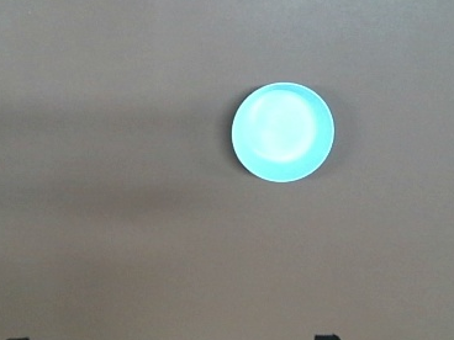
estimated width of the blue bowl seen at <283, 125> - 0.12 metres
